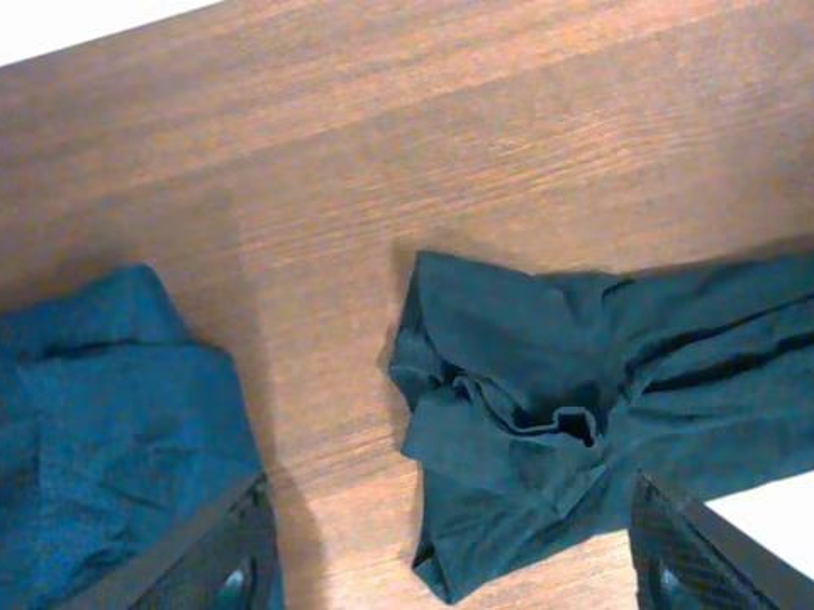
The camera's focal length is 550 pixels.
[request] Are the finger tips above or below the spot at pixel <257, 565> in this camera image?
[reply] Above.
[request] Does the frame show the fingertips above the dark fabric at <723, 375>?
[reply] No.
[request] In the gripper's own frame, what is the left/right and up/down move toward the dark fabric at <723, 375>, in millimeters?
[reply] 190mm right; 144mm down.
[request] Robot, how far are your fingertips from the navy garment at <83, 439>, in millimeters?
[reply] 377mm.
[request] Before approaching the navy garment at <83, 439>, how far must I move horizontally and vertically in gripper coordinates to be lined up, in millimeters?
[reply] 252mm left; 172mm down.
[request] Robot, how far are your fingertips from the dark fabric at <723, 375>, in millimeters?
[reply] 351mm.
